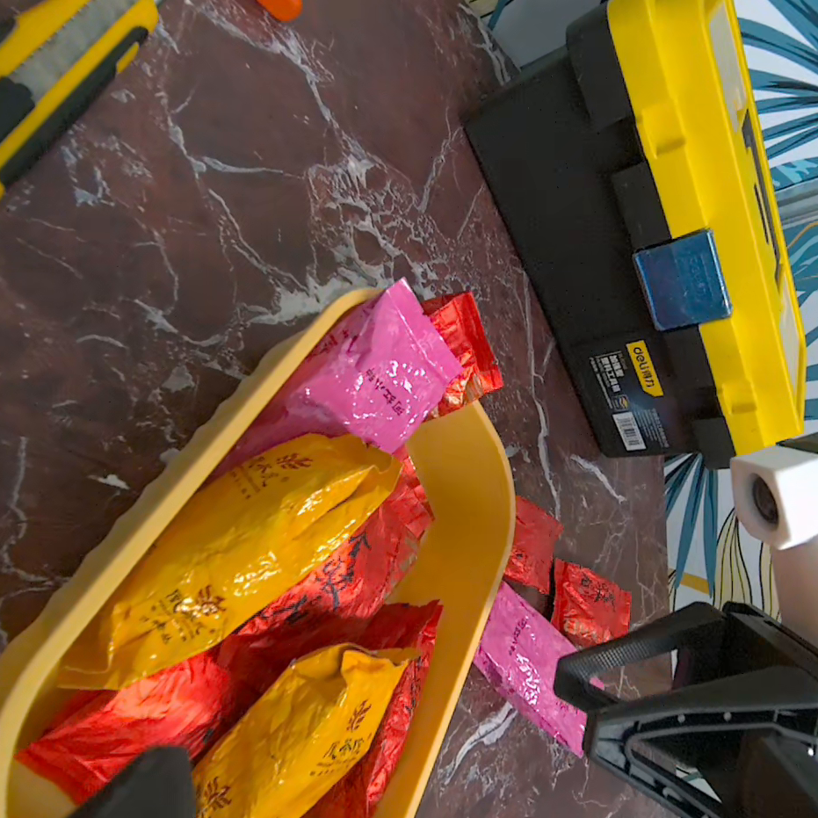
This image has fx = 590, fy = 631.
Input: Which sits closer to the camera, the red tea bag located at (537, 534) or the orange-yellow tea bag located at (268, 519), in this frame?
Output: orange-yellow tea bag
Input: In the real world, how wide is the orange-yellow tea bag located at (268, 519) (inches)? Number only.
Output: 1.6
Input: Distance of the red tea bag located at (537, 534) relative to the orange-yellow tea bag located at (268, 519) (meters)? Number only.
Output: 0.275
